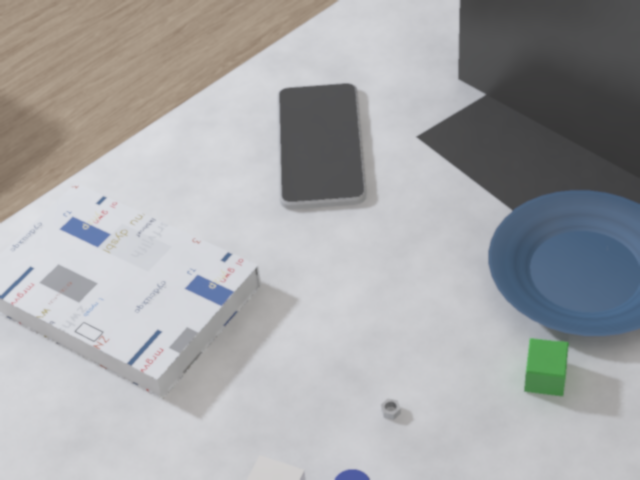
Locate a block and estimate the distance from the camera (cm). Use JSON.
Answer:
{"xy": [546, 367], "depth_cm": 88.5}

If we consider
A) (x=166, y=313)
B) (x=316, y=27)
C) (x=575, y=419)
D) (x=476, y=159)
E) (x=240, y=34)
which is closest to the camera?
(x=575, y=419)

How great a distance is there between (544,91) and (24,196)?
1.494 metres

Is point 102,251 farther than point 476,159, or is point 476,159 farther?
point 476,159

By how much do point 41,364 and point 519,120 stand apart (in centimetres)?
46.0

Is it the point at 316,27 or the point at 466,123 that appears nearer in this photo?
the point at 466,123

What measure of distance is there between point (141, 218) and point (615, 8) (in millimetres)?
407

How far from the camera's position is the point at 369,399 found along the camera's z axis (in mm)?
907

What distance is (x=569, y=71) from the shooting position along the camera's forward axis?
1030mm

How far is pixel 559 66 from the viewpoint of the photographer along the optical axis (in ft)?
3.396

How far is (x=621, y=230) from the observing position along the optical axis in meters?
0.992

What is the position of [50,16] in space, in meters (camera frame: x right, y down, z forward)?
(-0.591, -0.490, 2.744)

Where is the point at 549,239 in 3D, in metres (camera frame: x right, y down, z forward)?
(0.183, 0.000, 0.996)

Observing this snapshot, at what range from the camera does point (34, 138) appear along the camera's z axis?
2.470 metres

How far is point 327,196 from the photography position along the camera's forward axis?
104.0 cm

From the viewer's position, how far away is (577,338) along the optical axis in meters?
0.932

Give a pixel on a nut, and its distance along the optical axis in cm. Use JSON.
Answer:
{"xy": [390, 404], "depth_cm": 89.9}

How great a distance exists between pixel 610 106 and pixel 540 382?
0.849ft

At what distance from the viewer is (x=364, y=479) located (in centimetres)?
82.3
